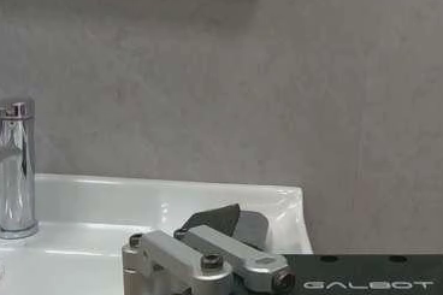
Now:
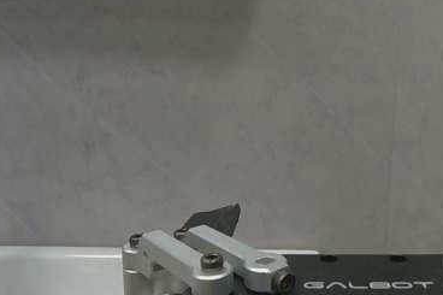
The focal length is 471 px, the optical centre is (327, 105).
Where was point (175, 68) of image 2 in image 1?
[195, 34]
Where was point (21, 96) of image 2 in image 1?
[69, 51]
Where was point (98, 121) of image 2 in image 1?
[130, 73]
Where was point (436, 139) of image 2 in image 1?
[397, 101]
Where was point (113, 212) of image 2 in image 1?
[137, 149]
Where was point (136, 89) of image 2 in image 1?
[163, 50]
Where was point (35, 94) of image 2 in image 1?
[81, 49]
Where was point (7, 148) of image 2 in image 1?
[54, 92]
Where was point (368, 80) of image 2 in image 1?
[346, 52]
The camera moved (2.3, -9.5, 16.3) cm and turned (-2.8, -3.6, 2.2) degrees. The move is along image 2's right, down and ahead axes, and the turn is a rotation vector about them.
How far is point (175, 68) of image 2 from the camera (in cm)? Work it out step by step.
Match in image 1: (195, 34)
Lens distortion: small
Without the rotation = (195, 34) rotated by (2.8, 3.6, -2.2) degrees = (222, 16)
Disparity in y = 16 − 68 = -52 px
Pixels from centre = 16 − 105 = -89 px
Depth = (focal length × move down − pixels from centre × move ahead) / disparity = (471 × (-9.5) − (-89) × 16.3) / (-52) = (-4474.5 − (-1450.7)) / (-52) = -3023.8 / (-52) = 58.2 cm
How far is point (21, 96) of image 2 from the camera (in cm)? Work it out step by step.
Match in image 1: (69, 51)
Lens distortion: small
Without the rotation = (69, 51) rotated by (2.8, 3.6, -2.2) degrees = (103, 39)
Disparity in x = 103 − 21 = 82 px
Pixels from centre = 103 − 327 = -224 px
Depth = (focal length × move right − pixels from centre × move ahead) / disparity = (471 × 2.3 − (-224) × 16.3) / 82 = (1083.3 − (-3651.2)) / 82 = 4734.5 / 82 = 57.7 cm
